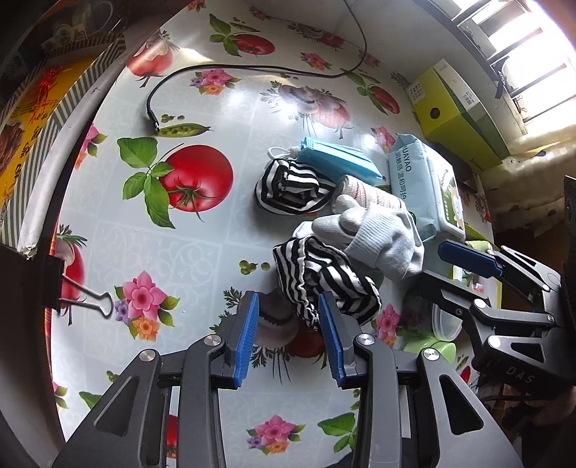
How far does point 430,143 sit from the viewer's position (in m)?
0.33

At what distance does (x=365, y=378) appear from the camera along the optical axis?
0.207 feet

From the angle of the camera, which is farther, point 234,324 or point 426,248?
point 426,248

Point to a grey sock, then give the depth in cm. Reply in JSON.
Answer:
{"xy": [382, 245], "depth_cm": 15.1}

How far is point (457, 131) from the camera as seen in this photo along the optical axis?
288 millimetres

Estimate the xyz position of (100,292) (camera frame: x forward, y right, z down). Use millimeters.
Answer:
(135, -158, 43)

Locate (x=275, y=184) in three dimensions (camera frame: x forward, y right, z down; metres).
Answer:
(0.180, -0.009, -0.047)

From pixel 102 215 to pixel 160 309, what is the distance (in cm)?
9.9

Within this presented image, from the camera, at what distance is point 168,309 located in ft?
0.51

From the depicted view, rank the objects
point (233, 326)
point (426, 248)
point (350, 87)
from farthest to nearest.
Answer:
point (350, 87) → point (426, 248) → point (233, 326)

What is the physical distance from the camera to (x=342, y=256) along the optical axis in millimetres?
157

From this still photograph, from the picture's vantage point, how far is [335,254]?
160mm

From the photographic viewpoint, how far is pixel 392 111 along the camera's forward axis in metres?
0.31

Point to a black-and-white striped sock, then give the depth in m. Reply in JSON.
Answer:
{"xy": [324, 284], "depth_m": 0.149}

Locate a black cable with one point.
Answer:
[252, 67]

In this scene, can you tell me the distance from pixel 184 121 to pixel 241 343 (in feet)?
0.69

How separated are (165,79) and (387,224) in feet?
0.92

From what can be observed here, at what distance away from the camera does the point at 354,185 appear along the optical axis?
18.4 centimetres

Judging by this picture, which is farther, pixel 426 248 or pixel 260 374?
pixel 426 248

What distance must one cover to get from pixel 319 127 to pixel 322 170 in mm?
76
